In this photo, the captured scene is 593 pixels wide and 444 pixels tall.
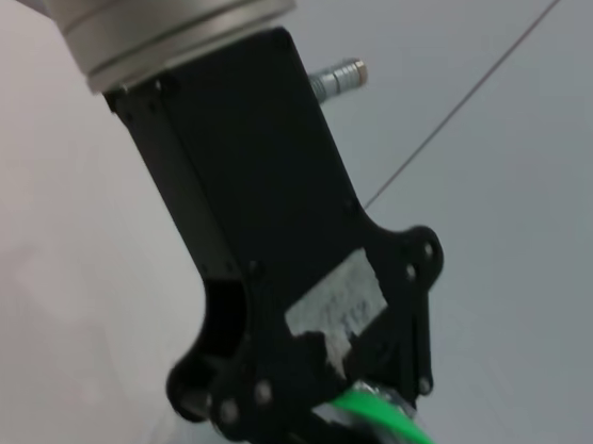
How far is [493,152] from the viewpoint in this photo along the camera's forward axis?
0.424m

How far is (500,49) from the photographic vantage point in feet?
1.436

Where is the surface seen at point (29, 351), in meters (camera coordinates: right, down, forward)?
(-0.108, 0.052, 0.267)

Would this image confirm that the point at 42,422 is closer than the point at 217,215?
No

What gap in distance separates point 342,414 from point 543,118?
0.313 m

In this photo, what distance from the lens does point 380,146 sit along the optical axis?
1.641ft

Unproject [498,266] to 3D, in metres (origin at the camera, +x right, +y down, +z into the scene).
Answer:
(0.127, 0.028, 0.402)

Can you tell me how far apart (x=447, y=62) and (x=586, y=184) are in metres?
0.148

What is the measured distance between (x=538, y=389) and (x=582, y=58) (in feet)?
0.660

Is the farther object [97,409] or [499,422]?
[499,422]

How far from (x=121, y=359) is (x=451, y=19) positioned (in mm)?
340

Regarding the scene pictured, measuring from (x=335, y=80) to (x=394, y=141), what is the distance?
35.3cm

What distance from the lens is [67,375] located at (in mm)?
272

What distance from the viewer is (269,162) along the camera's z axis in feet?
0.423

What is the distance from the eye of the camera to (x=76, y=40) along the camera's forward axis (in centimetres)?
11.6

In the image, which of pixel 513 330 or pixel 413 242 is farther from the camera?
pixel 513 330

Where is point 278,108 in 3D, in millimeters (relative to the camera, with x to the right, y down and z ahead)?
(-4, -23, 129)

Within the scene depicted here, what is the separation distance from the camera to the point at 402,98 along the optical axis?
0.494m

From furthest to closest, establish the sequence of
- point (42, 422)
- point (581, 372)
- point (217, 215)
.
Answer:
1. point (581, 372)
2. point (42, 422)
3. point (217, 215)

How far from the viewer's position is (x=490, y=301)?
1.316 ft

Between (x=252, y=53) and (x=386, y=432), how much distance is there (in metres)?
0.091

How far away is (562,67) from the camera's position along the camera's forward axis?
40.1cm

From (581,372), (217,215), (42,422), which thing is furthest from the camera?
(581,372)
